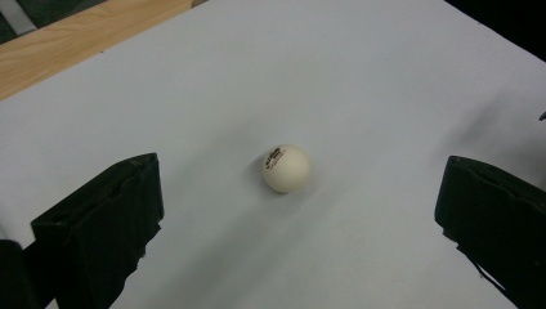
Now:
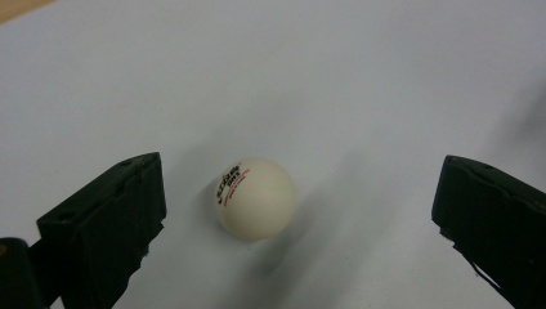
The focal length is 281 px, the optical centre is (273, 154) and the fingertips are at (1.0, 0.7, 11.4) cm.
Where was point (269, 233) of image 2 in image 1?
[294, 188]
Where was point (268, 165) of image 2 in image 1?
[296, 148]
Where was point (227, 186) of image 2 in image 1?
[273, 158]
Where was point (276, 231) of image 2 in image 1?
[297, 190]
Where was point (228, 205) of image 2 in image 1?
[272, 170]
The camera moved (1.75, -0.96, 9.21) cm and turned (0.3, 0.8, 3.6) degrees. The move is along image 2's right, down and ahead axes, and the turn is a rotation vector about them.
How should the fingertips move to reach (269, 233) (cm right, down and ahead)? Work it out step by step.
Same point in image 1: (294, 188)
Lens distortion: small
Without the rotation = (294, 188) rotated by (-0.3, -0.8, -3.6) degrees = (292, 188)
Disparity in y = 188 − 233 = -45 px
Pixels from centre = 188 − 154 = 34 px
Depth = (focal length × move down − pixels from centre × move ahead) ÷ disparity = (281 × (-0.96) − 34 × 9.21) ÷ (-45) = (-269.76 − 313.14) ÷ (-45) = -582.9 ÷ (-45) = 13.0 cm
Right of the camera = (x − centre x) × depth ÷ focal length = (269 − 273) × 13.0 ÷ 281 = -0.2 cm
Down from the camera = (y − centre y) × depth ÷ focal length = (233 − 154) × 13.0 ÷ 281 = 3.7 cm
Offset = (right, down, depth) − fingertips = (-0.2, 3.7, 13.0) − (1.0, 0.7, 11.4) = (-1.2, 3.0, 1.6) cm
Is that point where the fingertips would close? no
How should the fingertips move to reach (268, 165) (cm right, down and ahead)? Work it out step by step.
Same point in image 1: (296, 148)
Lens distortion: small
Without the rotation = (296, 148) rotated by (-0.3, -0.8, -3.6) degrees = (292, 148)
Disparity in x = 292 − 268 = 24 px
Pixels from centre = 292 − 273 = 19 px
Depth = (focal length × move right − pixels from centre × move ahead) ÷ disparity = (281 × 1.75 − 19 × 9.21) ÷ 24 = (491.75 − 174.99) ÷ 24 = 316.76 ÷ 24 = 13.2 cm
Right of the camera = (x − centre x) × depth ÷ focal length = (268 − 273) × 13.2 ÷ 281 = -0.2 cm
Down from the camera = (y − centre y) × depth ÷ focal length = (165 − 154) × 13.2 ÷ 281 = 0.5 cm
Offset = (right, down, depth) − fingertips = (-0.2, 0.5, 13.2) − (1.0, 0.7, 11.4) = (-1.2, -0.2, 1.8) cm
Is that point where the fingertips would close? no
